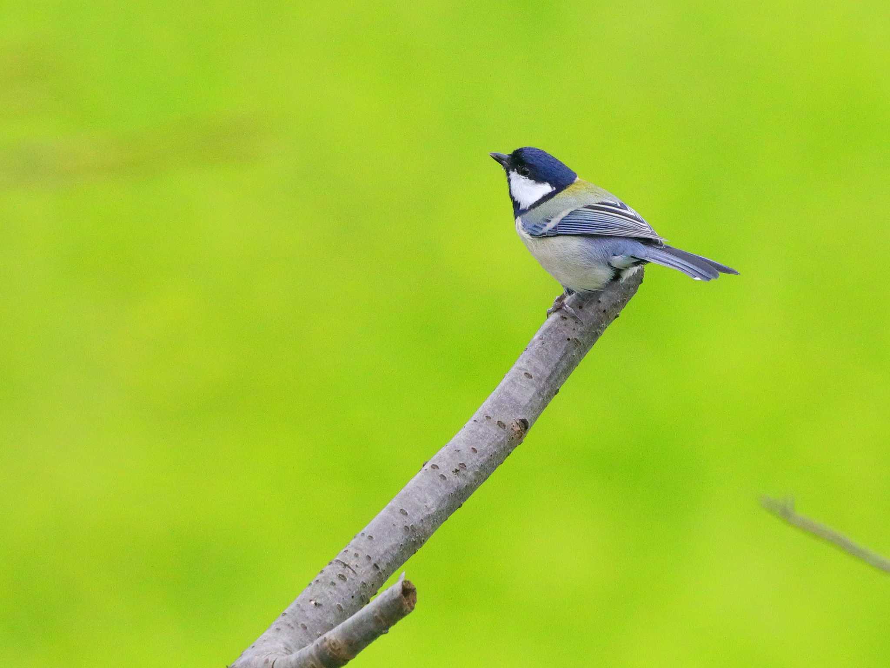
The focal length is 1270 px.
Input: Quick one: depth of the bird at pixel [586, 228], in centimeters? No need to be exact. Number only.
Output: 61
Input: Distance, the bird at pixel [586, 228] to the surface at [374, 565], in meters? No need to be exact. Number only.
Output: 0.23
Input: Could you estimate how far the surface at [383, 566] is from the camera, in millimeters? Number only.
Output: 448
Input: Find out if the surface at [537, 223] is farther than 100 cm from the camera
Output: No.
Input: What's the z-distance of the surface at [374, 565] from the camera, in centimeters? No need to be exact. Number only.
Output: 45
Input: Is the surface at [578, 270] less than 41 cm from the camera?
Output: No.
